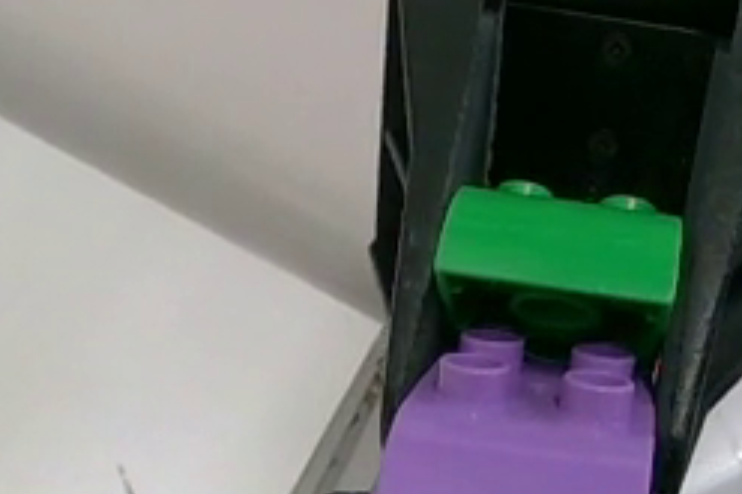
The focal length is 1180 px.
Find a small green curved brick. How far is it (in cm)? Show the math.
Location: (557, 267)
Edge pixels: (439, 251), (676, 281)
Span in pixels = √((676 − 439)² + (281 − 251)²) = 239 px
Actual span ≈ 3.2 cm
Distance = focal length × actual span / span in pixels = 1180 × 3.2 / 239 = 15.8 cm
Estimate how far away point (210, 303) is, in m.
0.726
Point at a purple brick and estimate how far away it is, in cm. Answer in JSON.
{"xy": [519, 462], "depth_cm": 13.9}
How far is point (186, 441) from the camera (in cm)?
64.7
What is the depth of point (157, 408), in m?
0.651
